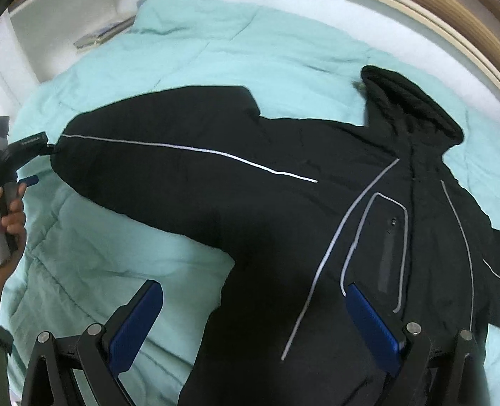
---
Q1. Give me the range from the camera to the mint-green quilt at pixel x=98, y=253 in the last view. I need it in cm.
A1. The estimated depth of the mint-green quilt at pixel x=98, y=253 in the last view from the camera is 25.5 cm.

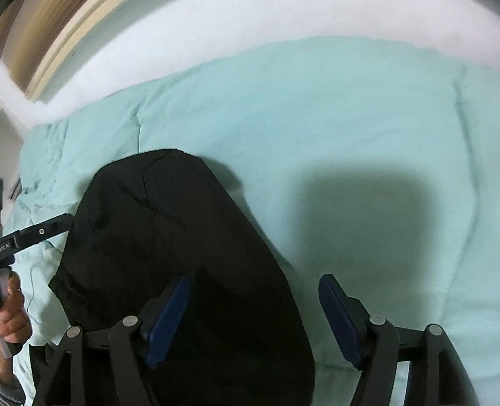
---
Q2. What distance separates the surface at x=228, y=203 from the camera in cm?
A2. In camera coordinates, the surface at x=228, y=203 has a depth of 17.6 cm.

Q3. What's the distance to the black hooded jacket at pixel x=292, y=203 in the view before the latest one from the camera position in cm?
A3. The camera sees the black hooded jacket at pixel x=292, y=203 in the view before the latest one at a depth of 26.0 cm.

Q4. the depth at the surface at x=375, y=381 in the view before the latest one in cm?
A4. Looking through the camera, the surface at x=375, y=381 in the view before the latest one is about 17.8 cm away.

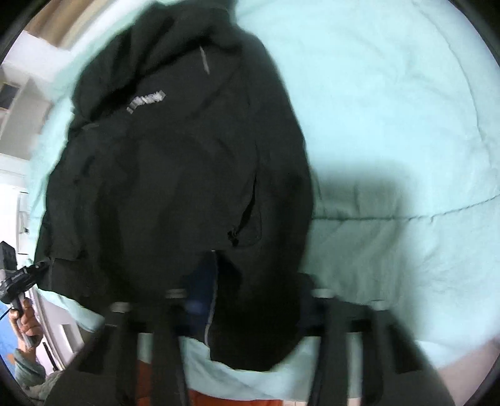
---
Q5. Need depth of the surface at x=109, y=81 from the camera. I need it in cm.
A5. The surface at x=109, y=81 has a depth from the camera of 21.1 cm.

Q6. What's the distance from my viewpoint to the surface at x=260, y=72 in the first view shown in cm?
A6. Looking through the camera, the surface at x=260, y=72 in the first view shown is about 40.4 cm away.

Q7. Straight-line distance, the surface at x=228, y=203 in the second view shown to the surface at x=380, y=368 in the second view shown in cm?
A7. The straight-line distance between the surface at x=228, y=203 in the second view shown and the surface at x=380, y=368 in the second view shown is 15.2 cm.

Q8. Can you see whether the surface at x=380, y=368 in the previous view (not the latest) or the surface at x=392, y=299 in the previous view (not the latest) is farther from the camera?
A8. Between the surface at x=392, y=299 in the previous view (not the latest) and the surface at x=380, y=368 in the previous view (not the latest), the one that lies farther from the camera is the surface at x=392, y=299 in the previous view (not the latest).

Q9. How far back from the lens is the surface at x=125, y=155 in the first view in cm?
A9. Relative to the camera, the surface at x=125, y=155 in the first view sits at a depth of 27.4 cm.

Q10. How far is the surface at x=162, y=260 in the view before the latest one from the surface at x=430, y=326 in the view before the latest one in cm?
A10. The actual distance between the surface at x=162, y=260 in the view before the latest one and the surface at x=430, y=326 in the view before the latest one is close to 17.6 cm.

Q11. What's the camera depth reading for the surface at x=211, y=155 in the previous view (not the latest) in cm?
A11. The picture puts the surface at x=211, y=155 in the previous view (not the latest) at a depth of 23.1 cm.

